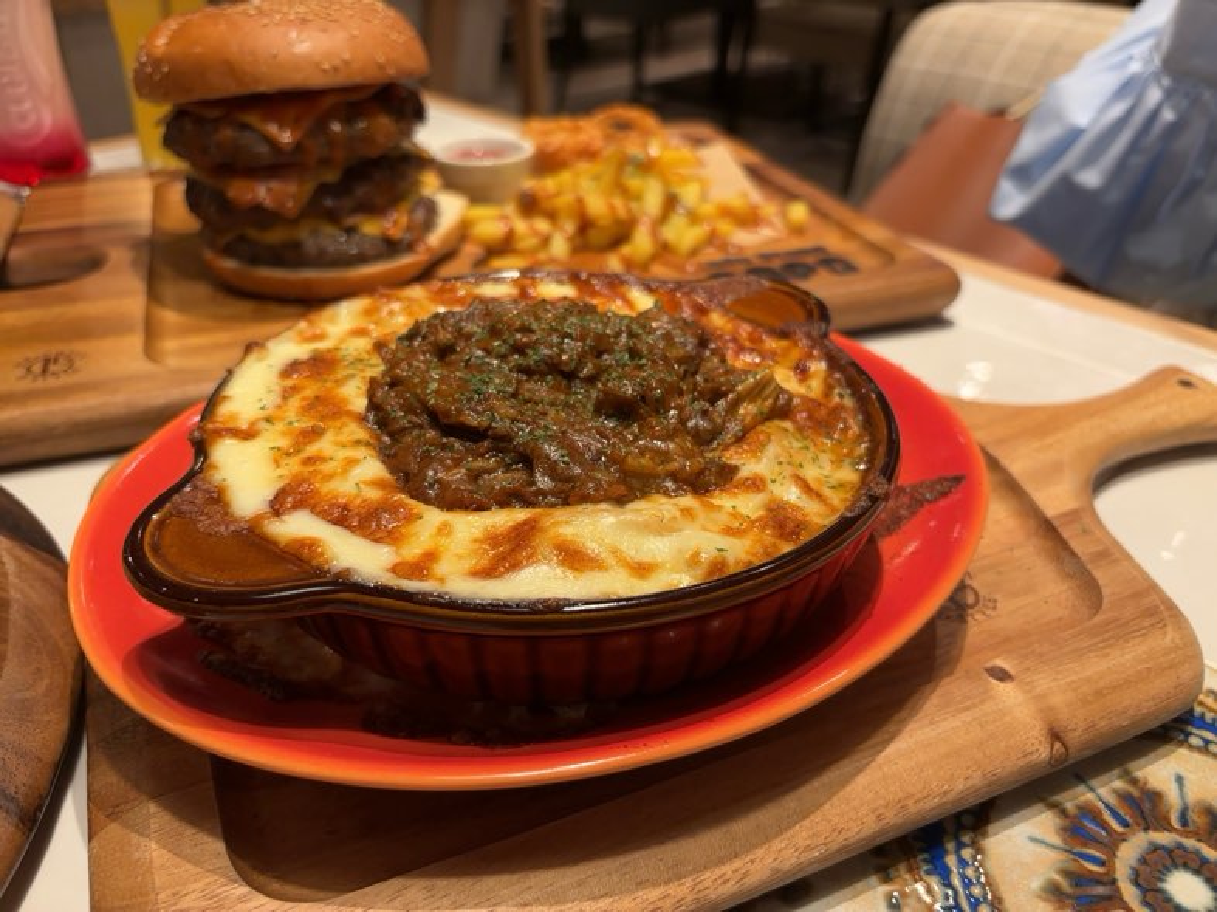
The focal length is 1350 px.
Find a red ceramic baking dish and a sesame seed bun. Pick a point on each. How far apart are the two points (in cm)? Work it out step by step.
Red ceramic baking dish: pixel (595, 545), depth: about 30.4 cm
Sesame seed bun: pixel (346, 274), depth: about 58.6 cm
Difference across the image: about 14.9 cm
Depth difference = 58.6 - 30.4 = 28.2 cm
Straight-line distance = sqrt(difference across the image^2 + depth difference^2) = sqrt(14.9^2 + 28.2^2) = 31.9 cm
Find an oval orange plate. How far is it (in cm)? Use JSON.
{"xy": [607, 747], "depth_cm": 29.8}
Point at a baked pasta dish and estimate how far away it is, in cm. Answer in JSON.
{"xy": [539, 440], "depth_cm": 33.4}
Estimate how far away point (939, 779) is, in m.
0.317
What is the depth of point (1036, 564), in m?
0.388
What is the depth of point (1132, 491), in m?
0.443
